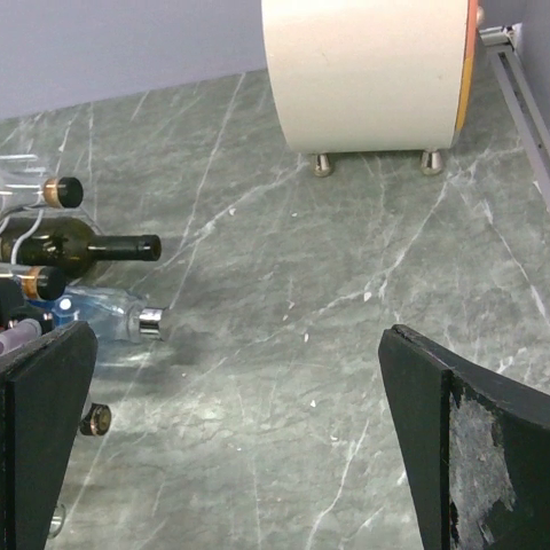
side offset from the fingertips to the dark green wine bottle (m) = 0.21 to the left
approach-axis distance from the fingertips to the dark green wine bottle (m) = 0.29
